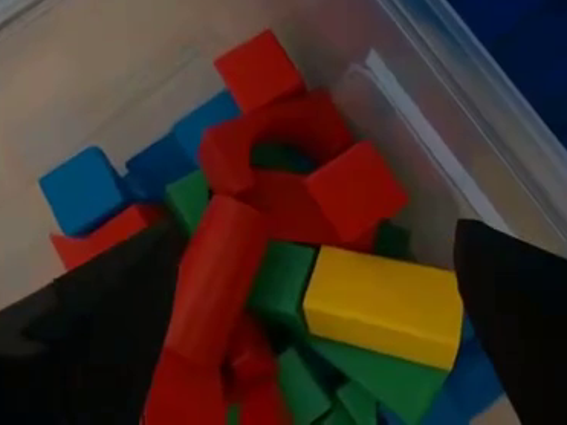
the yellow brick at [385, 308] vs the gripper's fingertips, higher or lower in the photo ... Lower
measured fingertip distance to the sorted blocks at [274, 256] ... 104mm
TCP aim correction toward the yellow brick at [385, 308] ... Right: 32mm, then down: 66mm
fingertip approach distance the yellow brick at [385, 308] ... 63mm
